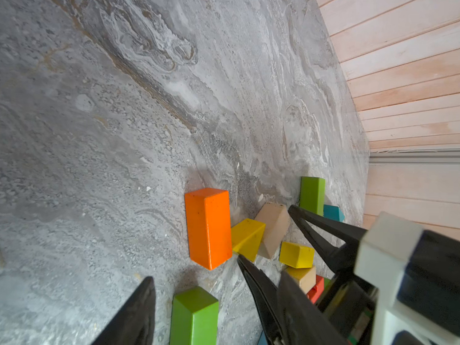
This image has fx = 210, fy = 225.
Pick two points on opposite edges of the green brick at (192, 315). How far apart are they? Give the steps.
Actual span ≈ 3.9 cm
Edges: (171, 314), (217, 317)
Span in the image = √((217 − 171)² + (317 − 314)²) = 46 px
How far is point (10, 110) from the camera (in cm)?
10.9
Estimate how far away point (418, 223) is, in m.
0.66
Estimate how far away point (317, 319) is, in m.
0.07
